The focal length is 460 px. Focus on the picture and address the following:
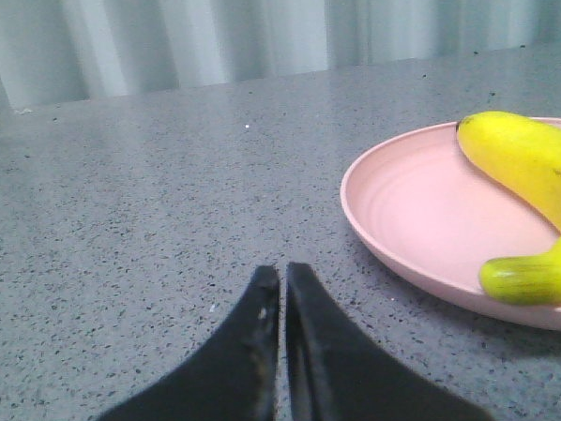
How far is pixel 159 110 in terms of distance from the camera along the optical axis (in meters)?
0.569

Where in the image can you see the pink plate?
(419, 218)

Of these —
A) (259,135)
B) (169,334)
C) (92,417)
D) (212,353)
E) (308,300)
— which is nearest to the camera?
(212,353)

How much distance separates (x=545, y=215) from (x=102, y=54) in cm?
61.8

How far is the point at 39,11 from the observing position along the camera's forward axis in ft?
2.077

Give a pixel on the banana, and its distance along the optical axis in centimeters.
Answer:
(532, 170), 24.8 centimeters

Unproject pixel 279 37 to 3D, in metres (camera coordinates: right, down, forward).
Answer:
(-0.002, -0.246, 0.650)

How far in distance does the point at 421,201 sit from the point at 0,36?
0.647 meters

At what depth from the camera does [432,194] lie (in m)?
0.300

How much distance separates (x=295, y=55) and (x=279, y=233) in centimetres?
44.5

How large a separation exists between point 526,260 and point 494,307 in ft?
0.071

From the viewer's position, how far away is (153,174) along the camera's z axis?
391 mm

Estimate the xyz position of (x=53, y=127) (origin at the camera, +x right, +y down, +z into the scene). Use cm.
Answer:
(-27.1, -10.0, 55.1)

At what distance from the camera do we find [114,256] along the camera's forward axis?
28.5 centimetres

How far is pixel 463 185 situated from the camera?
306mm

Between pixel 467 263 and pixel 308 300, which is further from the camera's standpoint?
pixel 467 263

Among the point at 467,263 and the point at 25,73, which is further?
the point at 25,73

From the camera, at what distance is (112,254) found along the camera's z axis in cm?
28.8

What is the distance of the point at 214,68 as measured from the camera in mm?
672
